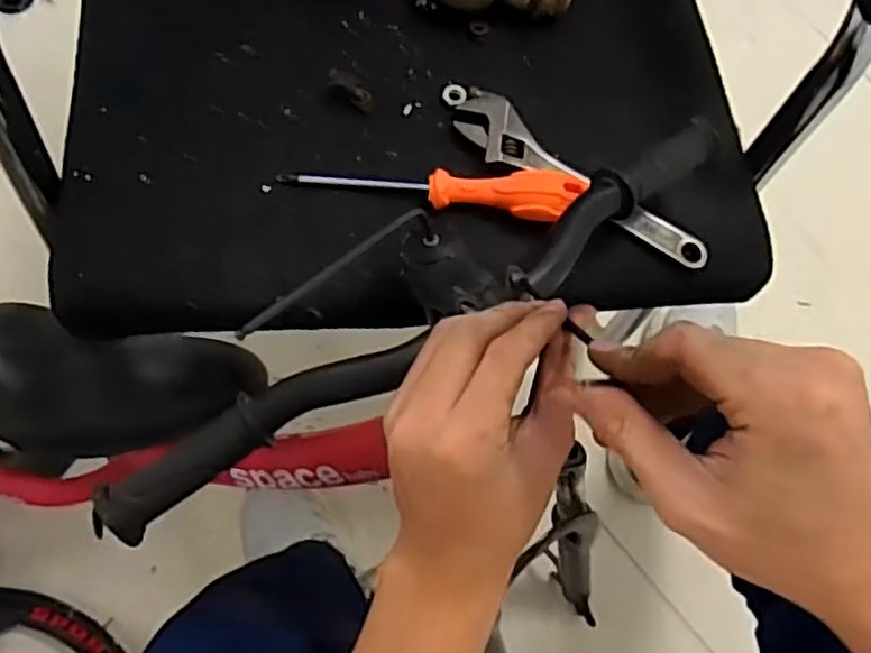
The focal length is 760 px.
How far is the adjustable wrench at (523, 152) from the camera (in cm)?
51.6
